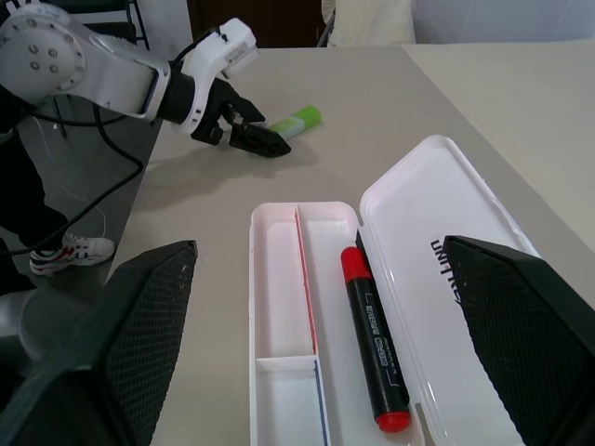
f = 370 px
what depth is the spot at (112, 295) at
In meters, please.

0.066 meters

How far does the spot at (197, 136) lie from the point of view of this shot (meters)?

0.377 meters

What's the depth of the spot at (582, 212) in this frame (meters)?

0.351 meters

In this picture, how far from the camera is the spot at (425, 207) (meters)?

0.260 meters

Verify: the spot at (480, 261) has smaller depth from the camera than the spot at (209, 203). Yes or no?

yes

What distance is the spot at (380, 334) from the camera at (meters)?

0.227 meters

